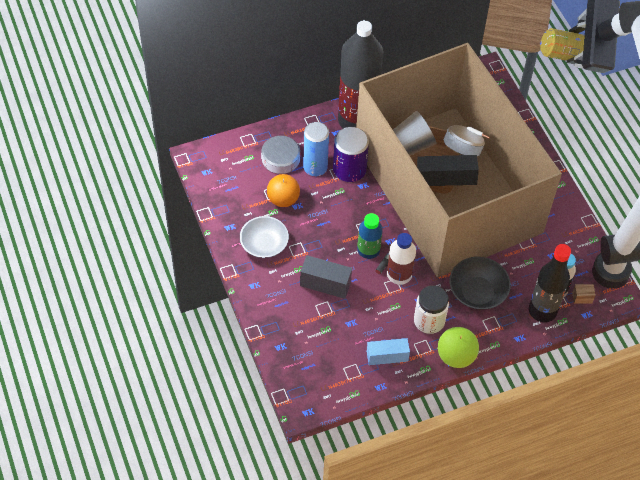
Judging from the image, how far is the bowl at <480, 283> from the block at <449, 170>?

0.25 m.

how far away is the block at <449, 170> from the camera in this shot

2.72 m.

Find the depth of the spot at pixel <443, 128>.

2.92 m.

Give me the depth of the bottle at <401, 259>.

2.62 m.

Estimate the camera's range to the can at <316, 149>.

2.75 m.

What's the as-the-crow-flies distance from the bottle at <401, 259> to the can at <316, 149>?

0.32 m.

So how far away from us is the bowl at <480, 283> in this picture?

2.70 m.

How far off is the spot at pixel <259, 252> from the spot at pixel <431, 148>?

0.47 m.

